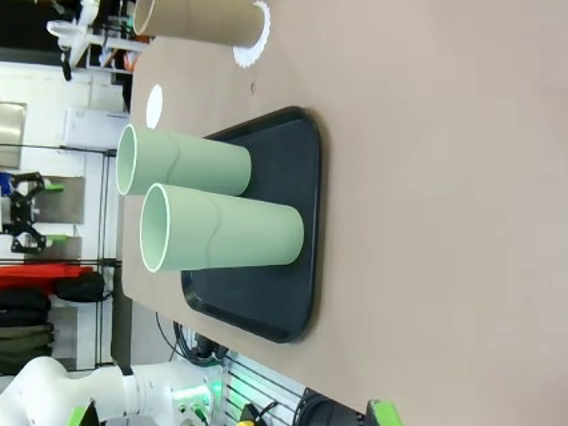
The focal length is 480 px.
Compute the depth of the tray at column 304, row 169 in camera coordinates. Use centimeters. Approx. 50.7 centimeters
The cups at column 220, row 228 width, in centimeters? Approx. 7.5 centimeters
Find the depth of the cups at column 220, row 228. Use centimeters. Approx. 45.7 centimeters
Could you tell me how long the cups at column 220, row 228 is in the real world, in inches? Approx. 6.9 inches
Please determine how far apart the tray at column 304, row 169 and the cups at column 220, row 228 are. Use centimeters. Approx. 12.5 centimeters
